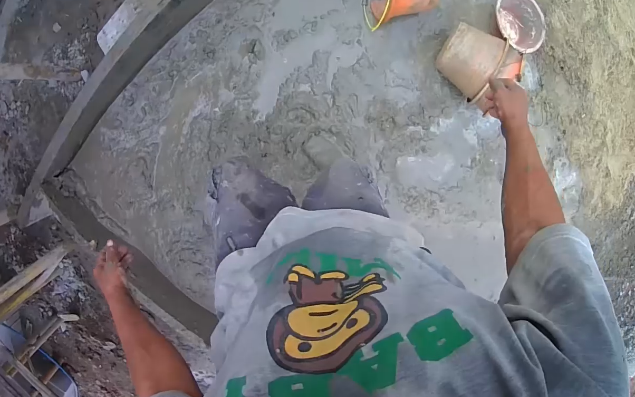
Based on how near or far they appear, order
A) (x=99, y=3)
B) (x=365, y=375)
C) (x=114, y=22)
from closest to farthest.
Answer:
(x=365, y=375), (x=114, y=22), (x=99, y=3)

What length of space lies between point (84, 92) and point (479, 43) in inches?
51.49

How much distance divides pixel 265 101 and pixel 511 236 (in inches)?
37.79

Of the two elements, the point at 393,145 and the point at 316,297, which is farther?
the point at 393,145

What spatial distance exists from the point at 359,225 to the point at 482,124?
0.904 m

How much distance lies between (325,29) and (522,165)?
893mm

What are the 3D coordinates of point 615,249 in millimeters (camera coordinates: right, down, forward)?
(1706, 376, 1271)

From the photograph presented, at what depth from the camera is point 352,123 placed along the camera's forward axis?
1.150m

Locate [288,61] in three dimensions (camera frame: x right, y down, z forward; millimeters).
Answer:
(-104, -478, 1068)

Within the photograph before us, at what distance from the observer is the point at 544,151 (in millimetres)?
1161

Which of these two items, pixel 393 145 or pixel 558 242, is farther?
pixel 393 145

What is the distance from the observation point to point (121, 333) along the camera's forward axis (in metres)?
0.387

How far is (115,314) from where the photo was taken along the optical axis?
40.2cm

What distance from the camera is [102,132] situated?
99.9 cm

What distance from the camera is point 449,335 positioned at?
0.207 metres

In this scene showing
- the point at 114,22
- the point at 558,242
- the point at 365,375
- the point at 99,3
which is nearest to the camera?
the point at 365,375

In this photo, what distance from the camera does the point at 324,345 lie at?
0.250 m

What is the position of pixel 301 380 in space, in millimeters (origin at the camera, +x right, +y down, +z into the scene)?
(-11, 132, 209)

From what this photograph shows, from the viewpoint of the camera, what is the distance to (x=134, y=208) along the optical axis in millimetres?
1114

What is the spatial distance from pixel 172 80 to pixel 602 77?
5.890 ft

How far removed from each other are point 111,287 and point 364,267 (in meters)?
0.389

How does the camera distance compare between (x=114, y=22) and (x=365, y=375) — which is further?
(x=114, y=22)

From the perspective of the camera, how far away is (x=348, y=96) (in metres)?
1.121
